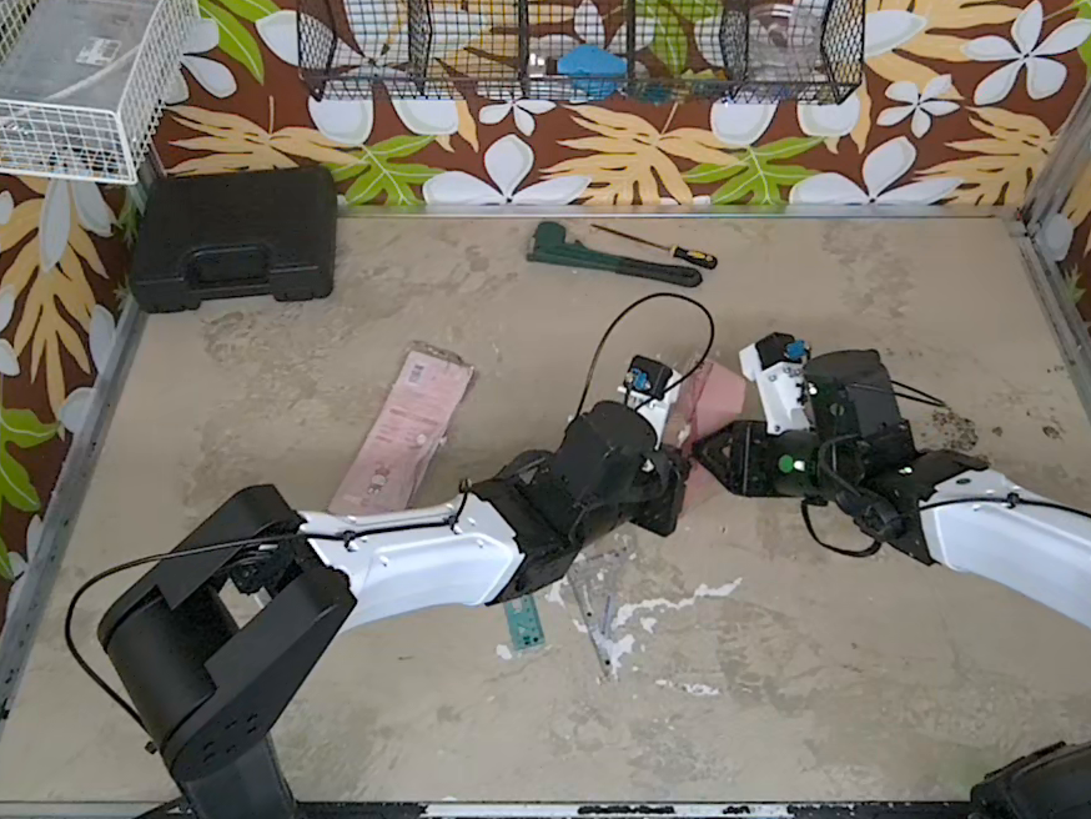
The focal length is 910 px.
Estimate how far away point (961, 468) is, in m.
0.664
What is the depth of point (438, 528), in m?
0.596
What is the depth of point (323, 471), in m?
0.989
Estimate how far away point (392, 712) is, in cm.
83.7
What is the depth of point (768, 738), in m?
0.827
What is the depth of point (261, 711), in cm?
47.1
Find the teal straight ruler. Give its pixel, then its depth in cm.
(526, 619), 88.9 cm
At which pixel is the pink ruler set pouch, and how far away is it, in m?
(395, 458), 0.985 m
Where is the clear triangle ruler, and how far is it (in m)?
(597, 583), 0.910 m
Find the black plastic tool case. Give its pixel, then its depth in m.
(256, 234), 1.188 m
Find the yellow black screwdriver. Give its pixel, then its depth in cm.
(705, 261), 116.1 cm
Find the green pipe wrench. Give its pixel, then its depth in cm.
(553, 242), 117.9 cm
